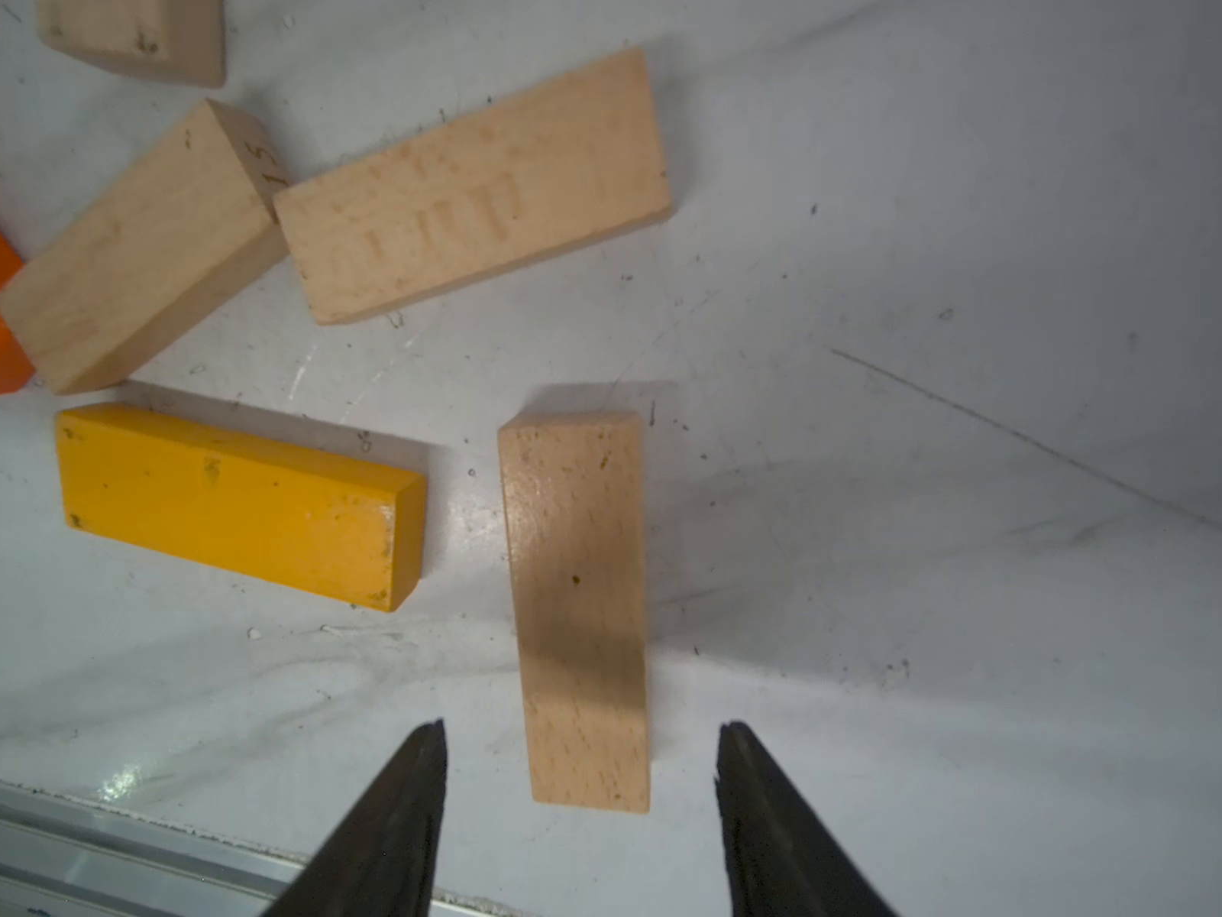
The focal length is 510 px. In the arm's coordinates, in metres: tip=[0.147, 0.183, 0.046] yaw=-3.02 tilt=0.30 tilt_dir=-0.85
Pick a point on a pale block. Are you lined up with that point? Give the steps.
Pale block: pixel (577, 604)
Where the gripper would land: (600, 683)
Error right in the picture ≈ -0.005 m
Error up in the picture ≈ 0.018 m
Picture right, in the arm's axes = (cos(yaw), sin(yaw)) = (cos(-3.02), sin(-3.02)) = (-0.993, -0.121)
Picture up, in the arm's axes = (-sin(yaw), cos(yaw)) = (0.121, -0.993)
Move = error right × picture right + error up × picture up = -0.005 × (-0.993, -0.121) + 0.018 × (0.121, -0.993) = (0.007, -0.017) m
Goal = tip + move = (0.147, 0.183) + (0.007, -0.017) = (0.154, 0.166) m
Distance to move = √(0.007² + (-0.017)²) = 0.018 m
Lined up (within 0.02 m)? 0.018 < 0.02, so yes
